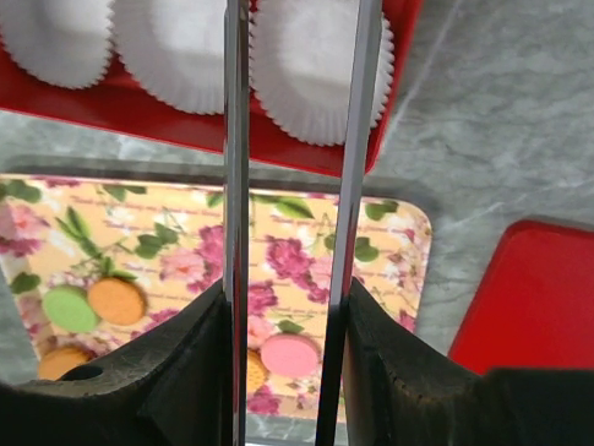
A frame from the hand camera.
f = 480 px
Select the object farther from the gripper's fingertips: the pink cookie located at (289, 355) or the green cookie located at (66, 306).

the green cookie

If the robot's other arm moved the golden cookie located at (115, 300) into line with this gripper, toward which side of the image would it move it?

right

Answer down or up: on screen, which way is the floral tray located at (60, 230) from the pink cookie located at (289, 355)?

up

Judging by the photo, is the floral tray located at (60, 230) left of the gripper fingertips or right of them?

left

